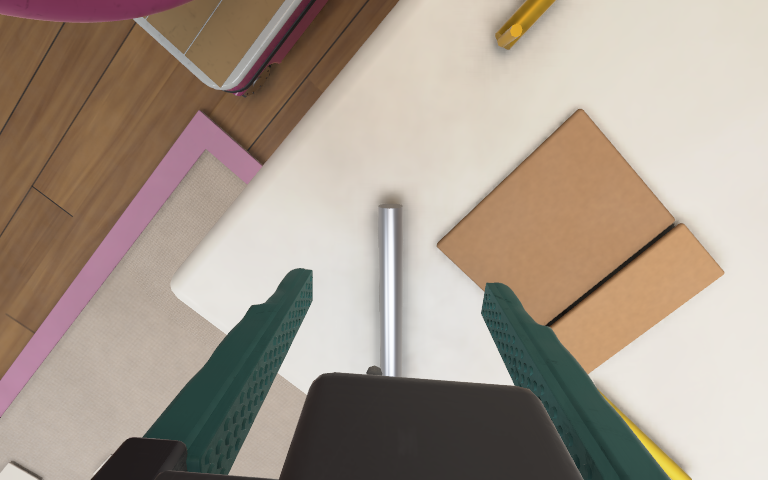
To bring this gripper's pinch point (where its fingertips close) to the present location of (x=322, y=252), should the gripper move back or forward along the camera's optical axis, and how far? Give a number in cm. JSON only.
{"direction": "forward", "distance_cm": 7.4}

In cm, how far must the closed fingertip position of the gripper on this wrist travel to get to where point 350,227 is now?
8.1

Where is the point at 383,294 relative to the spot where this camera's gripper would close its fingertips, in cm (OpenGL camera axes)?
(-0.7, -1.2, -6.7)

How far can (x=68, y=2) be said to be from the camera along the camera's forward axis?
390 mm

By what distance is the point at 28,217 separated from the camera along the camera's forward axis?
1021 mm

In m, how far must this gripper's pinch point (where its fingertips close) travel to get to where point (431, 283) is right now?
0.084

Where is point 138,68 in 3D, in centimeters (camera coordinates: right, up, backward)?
(-63.1, 44.1, -89.7)

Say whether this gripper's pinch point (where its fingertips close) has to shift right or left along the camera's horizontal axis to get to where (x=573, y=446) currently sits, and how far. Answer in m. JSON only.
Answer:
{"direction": "right", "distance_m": 0.038}

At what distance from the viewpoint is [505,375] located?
0.268 meters

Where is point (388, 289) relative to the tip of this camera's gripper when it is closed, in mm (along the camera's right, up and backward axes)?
(-4, -8, -64)

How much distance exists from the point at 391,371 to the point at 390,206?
0.389 feet

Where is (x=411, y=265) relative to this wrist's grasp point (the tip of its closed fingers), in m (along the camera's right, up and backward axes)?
(0.012, 0.007, -0.076)

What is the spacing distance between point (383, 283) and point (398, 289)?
0.011m

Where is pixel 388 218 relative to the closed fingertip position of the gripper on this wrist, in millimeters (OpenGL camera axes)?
(-4, 38, -50)

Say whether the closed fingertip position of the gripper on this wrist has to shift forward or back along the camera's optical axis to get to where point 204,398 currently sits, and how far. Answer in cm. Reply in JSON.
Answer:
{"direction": "back", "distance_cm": 8.4}

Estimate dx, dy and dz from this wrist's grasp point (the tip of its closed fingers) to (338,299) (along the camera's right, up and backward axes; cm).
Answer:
(-3.9, -1.8, -8.4)

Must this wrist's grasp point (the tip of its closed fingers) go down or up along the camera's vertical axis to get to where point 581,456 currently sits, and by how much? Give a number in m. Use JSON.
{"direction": "down", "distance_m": 0.024}

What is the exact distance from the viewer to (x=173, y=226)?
1006 millimetres

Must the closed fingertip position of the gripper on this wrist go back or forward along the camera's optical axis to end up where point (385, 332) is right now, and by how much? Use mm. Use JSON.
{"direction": "forward", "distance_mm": 75}
